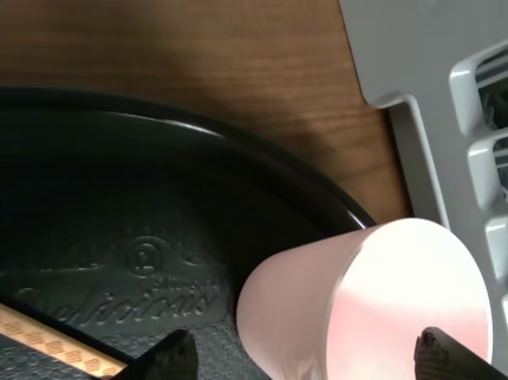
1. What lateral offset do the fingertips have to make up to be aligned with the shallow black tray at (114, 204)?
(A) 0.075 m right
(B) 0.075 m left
(B) 0.075 m left
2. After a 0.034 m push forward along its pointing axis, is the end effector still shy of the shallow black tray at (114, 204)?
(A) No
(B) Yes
(B) Yes
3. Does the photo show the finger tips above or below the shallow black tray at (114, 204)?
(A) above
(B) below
(B) below
